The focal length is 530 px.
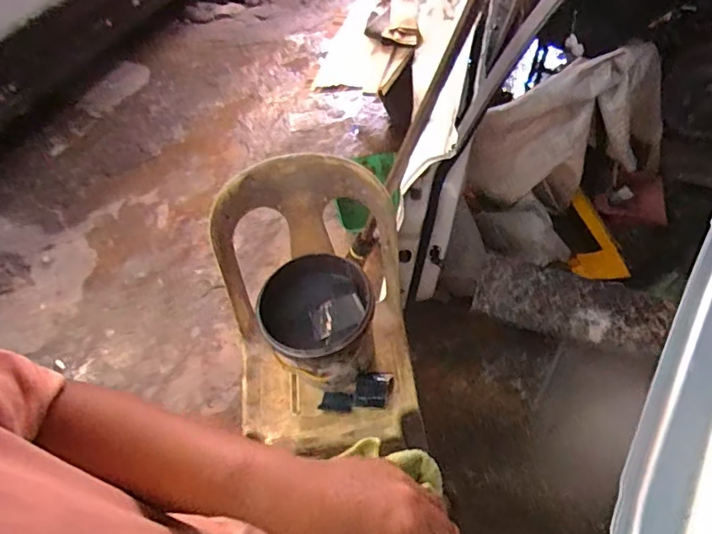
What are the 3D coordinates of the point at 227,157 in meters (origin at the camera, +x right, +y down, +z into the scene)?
(-0.573, -0.489, 2.412)

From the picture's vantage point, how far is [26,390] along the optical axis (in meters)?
0.40

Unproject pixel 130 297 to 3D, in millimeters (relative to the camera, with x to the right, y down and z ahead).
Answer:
(-777, 107, 1891)

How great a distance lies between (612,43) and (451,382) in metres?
1.11

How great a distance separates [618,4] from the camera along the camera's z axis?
4.466 feet

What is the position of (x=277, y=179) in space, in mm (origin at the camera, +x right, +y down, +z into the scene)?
(-155, -175, 1069)

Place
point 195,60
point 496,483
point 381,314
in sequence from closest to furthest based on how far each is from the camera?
point 381,314
point 496,483
point 195,60

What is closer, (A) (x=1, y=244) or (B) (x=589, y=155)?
(B) (x=589, y=155)

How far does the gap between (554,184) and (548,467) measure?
871 millimetres

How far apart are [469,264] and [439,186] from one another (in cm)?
55.2

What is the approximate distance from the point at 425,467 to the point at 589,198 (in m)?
1.71

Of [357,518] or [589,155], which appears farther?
[589,155]

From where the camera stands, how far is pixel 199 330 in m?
1.79

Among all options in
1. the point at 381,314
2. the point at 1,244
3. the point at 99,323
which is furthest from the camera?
the point at 1,244

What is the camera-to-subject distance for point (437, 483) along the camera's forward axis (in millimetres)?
446

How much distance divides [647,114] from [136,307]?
5.964 feet

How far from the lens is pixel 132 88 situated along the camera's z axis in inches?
104.06

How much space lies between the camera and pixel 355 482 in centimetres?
37.1

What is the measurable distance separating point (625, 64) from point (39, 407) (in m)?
1.62

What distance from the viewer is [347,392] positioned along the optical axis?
1210 millimetres

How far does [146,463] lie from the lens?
38.6cm

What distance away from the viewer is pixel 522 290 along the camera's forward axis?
125.1 centimetres

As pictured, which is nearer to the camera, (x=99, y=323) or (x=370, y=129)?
(x=99, y=323)
